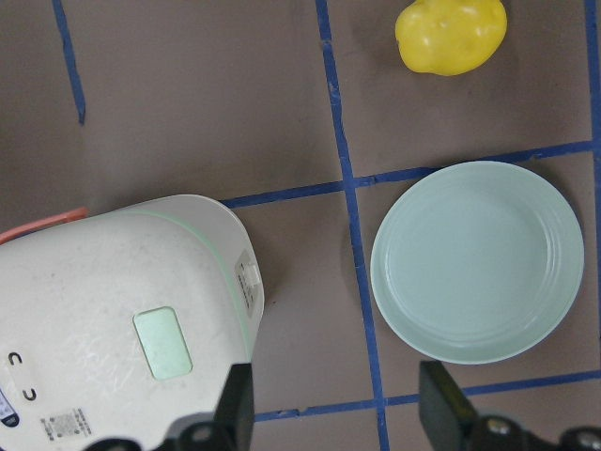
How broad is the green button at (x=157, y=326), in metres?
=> 0.026 m
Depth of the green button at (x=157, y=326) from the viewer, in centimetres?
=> 26.2 cm
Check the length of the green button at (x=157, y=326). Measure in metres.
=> 0.045 m
